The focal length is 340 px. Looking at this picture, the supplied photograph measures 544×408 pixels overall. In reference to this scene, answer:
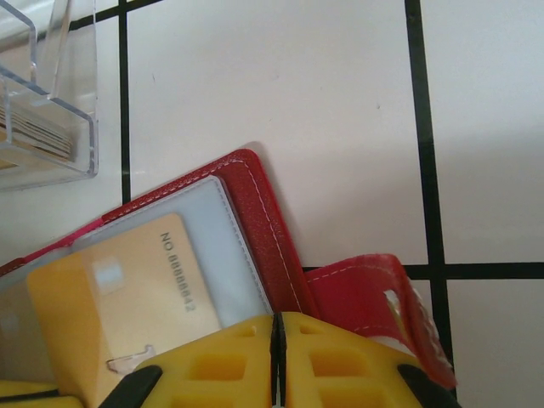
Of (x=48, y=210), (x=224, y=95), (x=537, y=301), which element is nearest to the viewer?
(x=537, y=301)

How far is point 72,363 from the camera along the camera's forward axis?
0.110 metres

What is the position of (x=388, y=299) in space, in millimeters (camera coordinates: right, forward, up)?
(30, 86, -24)

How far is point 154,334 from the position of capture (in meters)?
0.102

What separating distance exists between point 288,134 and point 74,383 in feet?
0.350

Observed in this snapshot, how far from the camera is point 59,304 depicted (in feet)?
0.364

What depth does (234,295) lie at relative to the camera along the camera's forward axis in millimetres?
99

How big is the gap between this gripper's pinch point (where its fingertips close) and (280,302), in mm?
8

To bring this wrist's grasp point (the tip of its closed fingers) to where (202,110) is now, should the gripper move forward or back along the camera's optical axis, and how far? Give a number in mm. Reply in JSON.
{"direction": "forward", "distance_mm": 19}

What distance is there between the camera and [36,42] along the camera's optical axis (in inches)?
5.40

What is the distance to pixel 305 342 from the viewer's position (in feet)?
0.234

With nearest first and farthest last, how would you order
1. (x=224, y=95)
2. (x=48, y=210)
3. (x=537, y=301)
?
(x=537, y=301), (x=224, y=95), (x=48, y=210)

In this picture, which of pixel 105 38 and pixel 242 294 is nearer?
pixel 242 294

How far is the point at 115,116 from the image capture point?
0.407 feet

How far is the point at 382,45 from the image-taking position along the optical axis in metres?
0.093

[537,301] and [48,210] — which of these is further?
[48,210]

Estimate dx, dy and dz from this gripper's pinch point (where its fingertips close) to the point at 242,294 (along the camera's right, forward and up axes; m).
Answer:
(-0.011, 0.006, 0.009)

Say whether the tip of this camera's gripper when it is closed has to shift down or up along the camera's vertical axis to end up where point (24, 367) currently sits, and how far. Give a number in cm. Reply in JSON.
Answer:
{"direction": "down", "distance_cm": 2.2}

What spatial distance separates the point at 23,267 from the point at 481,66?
159 millimetres

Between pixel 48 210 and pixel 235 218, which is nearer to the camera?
pixel 235 218

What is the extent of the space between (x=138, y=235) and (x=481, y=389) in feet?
0.341

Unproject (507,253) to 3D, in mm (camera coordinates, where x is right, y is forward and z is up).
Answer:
(57, 81, -11)

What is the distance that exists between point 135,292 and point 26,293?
0.046 meters

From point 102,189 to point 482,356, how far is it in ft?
0.427

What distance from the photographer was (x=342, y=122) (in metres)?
0.096

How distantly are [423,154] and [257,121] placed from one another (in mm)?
49

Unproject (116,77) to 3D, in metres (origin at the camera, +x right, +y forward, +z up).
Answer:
(-0.058, 0.125, 0.049)
